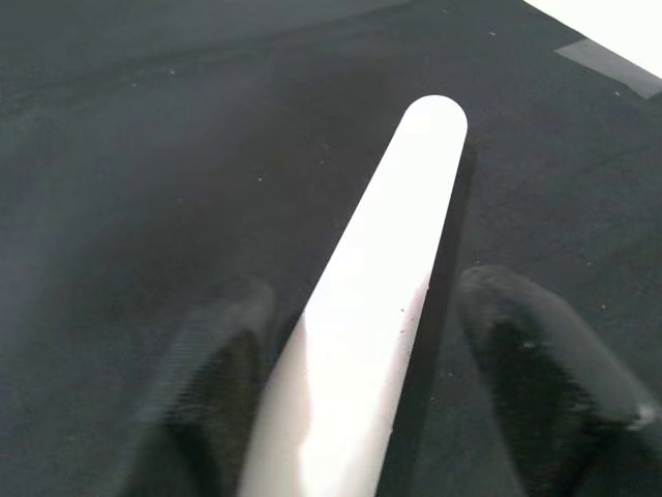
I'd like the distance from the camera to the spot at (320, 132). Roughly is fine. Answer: 17 centimeters
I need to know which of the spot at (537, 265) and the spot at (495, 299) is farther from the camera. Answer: the spot at (537, 265)
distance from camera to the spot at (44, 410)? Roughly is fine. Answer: 9 centimeters
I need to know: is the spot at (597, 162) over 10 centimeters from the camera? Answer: yes
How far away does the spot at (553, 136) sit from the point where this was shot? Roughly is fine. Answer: 19 centimeters
